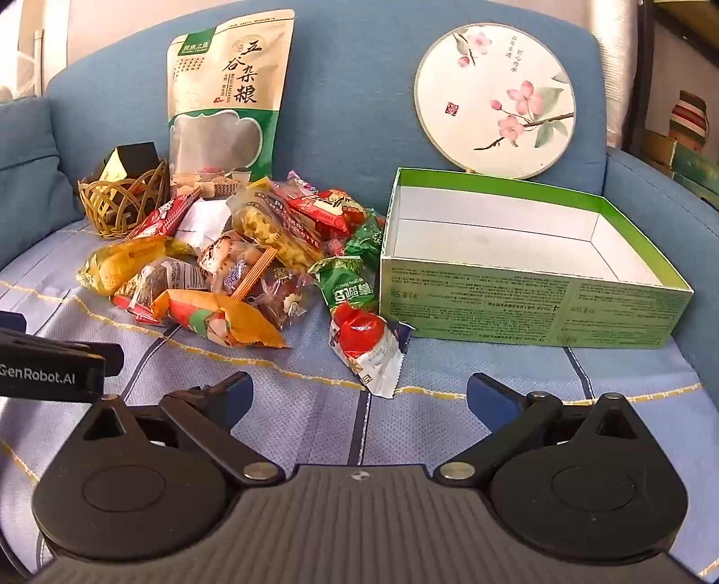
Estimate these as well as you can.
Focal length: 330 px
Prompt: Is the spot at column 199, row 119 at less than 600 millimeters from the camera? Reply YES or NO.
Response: YES

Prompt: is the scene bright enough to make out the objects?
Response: Yes, well lit.

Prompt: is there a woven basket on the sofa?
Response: Yes, there's a small woven basket on the left side of the sofa.

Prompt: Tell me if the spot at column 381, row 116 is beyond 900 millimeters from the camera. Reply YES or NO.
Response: NO

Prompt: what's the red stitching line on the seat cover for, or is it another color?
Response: It's yellow, not red.

